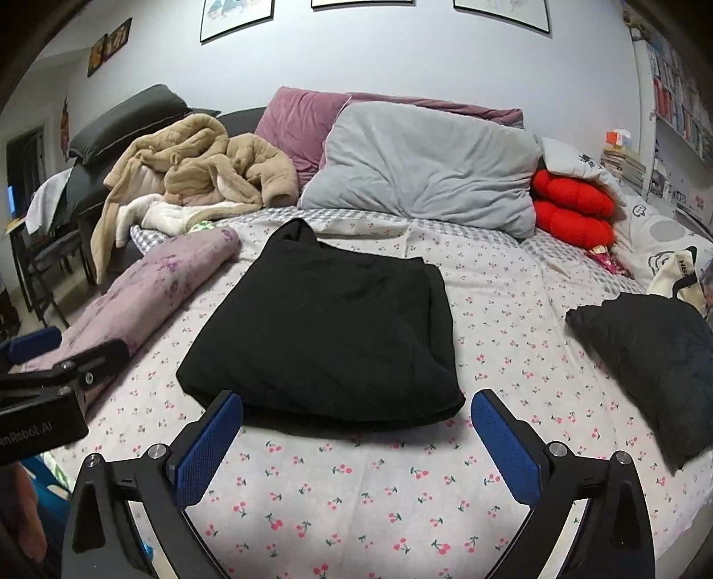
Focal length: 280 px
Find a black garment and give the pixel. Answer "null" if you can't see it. (330, 330)
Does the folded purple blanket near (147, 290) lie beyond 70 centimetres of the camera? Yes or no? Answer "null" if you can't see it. no
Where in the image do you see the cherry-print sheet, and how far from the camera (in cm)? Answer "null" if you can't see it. (374, 486), 22.8 centimetres
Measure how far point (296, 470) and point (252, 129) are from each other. 129.6 centimetres
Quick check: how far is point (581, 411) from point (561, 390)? 4.7 centimetres
